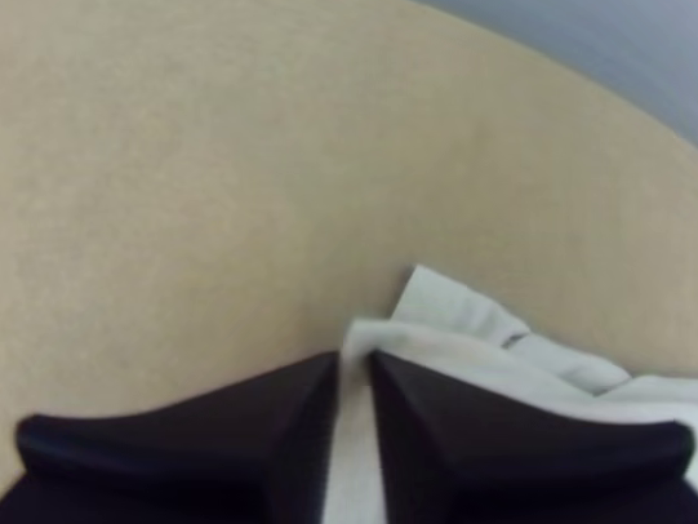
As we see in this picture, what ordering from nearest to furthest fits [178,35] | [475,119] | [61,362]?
[61,362]
[178,35]
[475,119]

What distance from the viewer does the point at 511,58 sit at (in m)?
0.206

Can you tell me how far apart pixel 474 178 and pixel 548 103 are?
7.1cm

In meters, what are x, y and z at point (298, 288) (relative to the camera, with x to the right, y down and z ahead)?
(-0.018, 0.010, 0.159)

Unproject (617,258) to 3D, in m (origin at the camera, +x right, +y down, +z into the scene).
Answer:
(0.136, -0.001, 0.197)

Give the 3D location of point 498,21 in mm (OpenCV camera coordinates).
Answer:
(127, -204, 323)

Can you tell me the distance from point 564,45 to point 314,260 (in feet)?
1.069

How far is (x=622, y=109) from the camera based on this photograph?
22.1cm

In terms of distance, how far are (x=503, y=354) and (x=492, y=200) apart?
6.9 centimetres

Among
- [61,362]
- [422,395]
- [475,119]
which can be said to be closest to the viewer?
[422,395]

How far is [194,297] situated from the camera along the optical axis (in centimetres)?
15.0

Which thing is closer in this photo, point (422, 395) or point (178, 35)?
point (422, 395)

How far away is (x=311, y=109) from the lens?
6.85 inches

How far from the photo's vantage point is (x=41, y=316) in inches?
5.31

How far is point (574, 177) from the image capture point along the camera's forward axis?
0.654ft

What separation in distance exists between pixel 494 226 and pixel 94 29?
0.663 feet

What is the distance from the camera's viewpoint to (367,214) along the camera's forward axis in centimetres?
17.0

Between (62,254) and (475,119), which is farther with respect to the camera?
(475,119)

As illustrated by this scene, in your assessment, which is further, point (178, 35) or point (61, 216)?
point (178, 35)

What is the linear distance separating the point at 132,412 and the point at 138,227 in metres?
0.067

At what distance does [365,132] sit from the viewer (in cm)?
17.7

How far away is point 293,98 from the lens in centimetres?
17.3

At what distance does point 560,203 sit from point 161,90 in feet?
0.608
